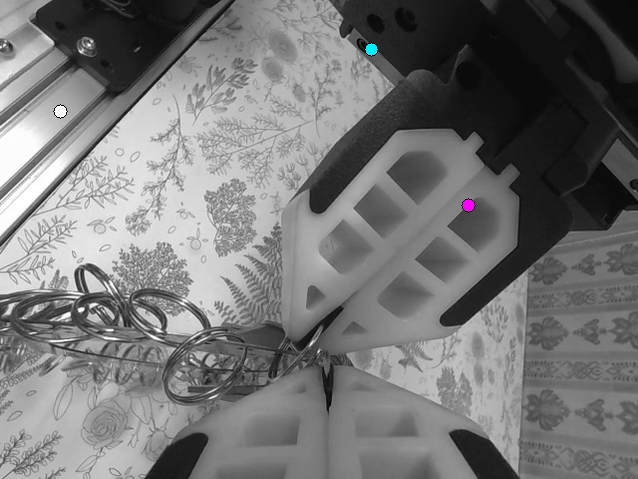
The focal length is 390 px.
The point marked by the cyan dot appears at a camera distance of 12.2 centimeters.
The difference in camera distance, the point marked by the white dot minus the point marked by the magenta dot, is 18.9 centimeters.
